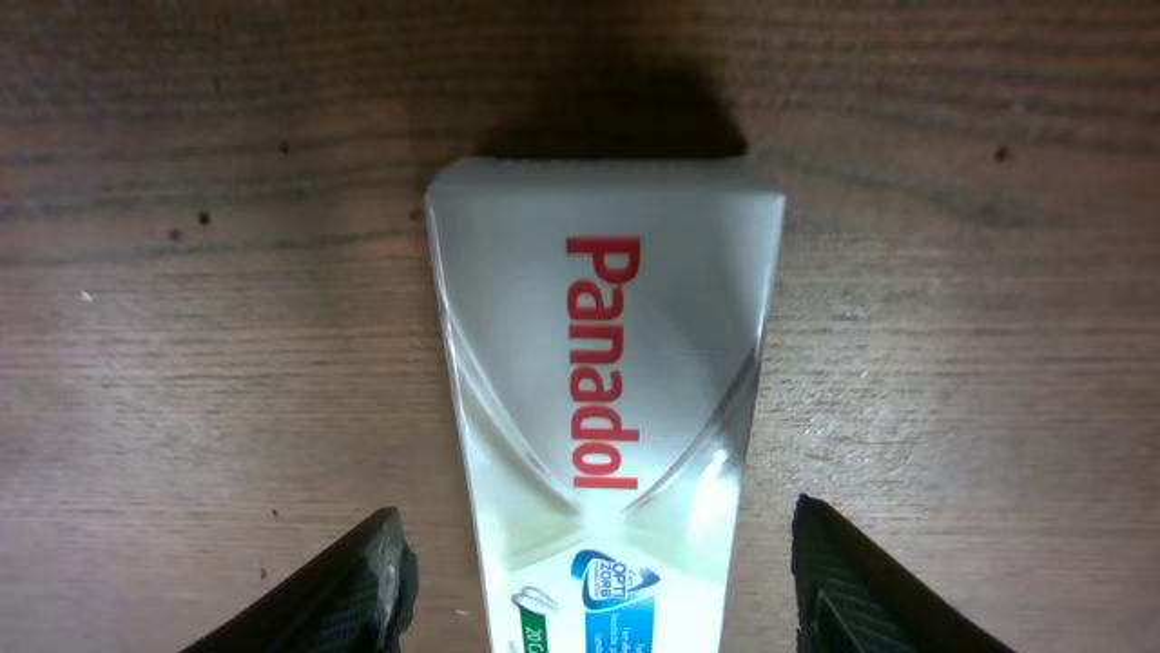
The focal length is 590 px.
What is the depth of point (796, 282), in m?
0.113
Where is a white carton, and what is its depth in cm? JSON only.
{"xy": [606, 260], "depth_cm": 8.8}
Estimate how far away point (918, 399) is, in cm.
12.2
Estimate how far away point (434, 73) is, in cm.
10.0
